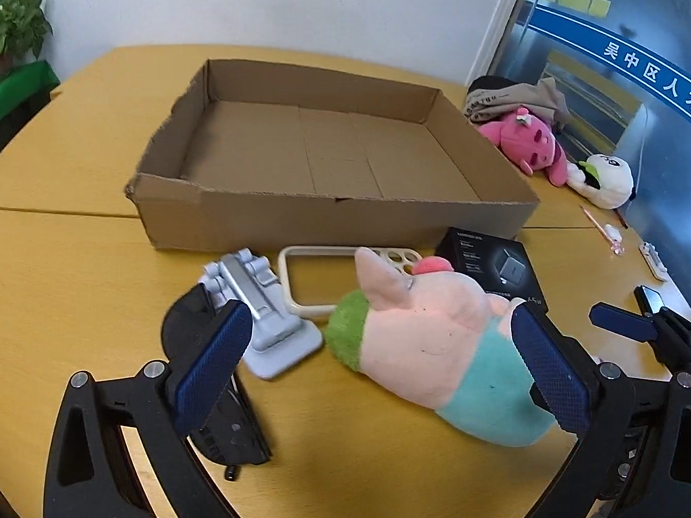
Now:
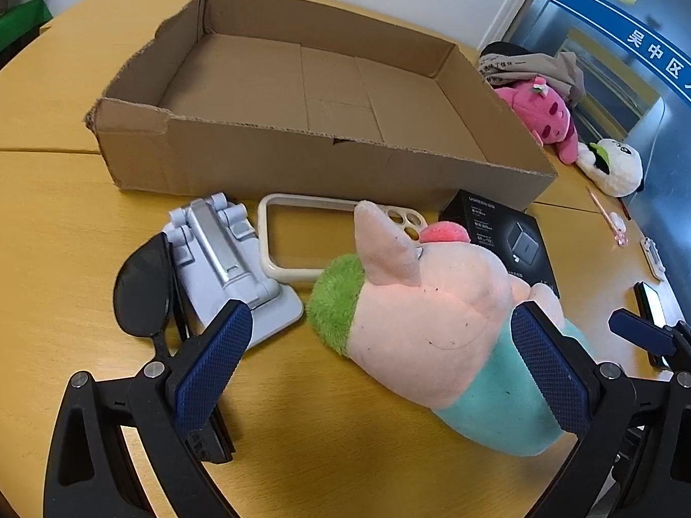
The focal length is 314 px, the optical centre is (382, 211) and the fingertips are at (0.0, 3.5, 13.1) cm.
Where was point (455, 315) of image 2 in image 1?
[440, 327]
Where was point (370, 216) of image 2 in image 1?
[367, 257]
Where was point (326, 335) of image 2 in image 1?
[342, 355]
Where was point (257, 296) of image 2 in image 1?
[284, 329]
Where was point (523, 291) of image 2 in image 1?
[502, 305]
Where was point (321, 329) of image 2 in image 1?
[338, 351]
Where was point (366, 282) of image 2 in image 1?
[370, 309]
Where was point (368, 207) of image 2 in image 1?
[365, 251]
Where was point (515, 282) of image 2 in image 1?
[494, 298]
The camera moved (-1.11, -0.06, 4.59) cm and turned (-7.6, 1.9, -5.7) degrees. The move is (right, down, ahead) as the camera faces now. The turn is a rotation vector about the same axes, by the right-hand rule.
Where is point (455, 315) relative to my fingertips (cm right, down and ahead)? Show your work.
In image 1: (440, 327)
Lens distortion: small
Corrected for the turn = (440, 327) rotated by (7.6, -1.9, 5.7) degrees = (418, 286)
Disparity in x = 418 − 455 = -37 px
Pixels from centre = 418 − 382 = 36 px
Depth = (focal length × move right − pixels from centre × move ahead) / disparity = (314 × (-1.11) − 36 × 4.59) / (-37) = (-348.54 − 165.24) / (-37) = -513.78 / (-37) = 13.9 cm
Right of the camera ≈ 3.4 cm
Down from the camera ≈ 4.9 cm
Offset = (right, down, depth) − fingertips = (3.4, 4.9, 13.9) − (0.0, 3.5, 13.1) = (3.4, 1.4, 0.8) cm
Is that point where the fingertips would close? maybe
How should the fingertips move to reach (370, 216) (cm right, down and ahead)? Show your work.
In image 1: (367, 257)
Lens distortion: small
Corrected for the turn = (367, 257) rotated by (7.6, -1.9, 5.7) degrees = (354, 213)
Disparity in x = 354 − 370 = -16 px
Pixels from centre = 354 − 382 = -28 px
Depth = (focal length × move right − pixels from centre × move ahead) / disparity = (314 × (-1.11) − (-28) × 4.59) / (-16) = (-348.54 − (-128.52)) / (-16) = -220.02 / (-16) = 13.8 cm
Right of the camera = (x − centre x) × depth / focal length = (370 − 382) × 13.8 / 314 = -0.5 cm
Down from the camera = (y − centre y) × depth / focal length = (216 − 211) × 13.8 / 314 = 0.2 cm
Offset = (right, down, depth) − fingertips = (-0.5, 0.2, 13.8) − (0.0, 3.5, 13.1) = (-0.5, -3.3, 0.7) cm
Is that point where the fingertips would close? no
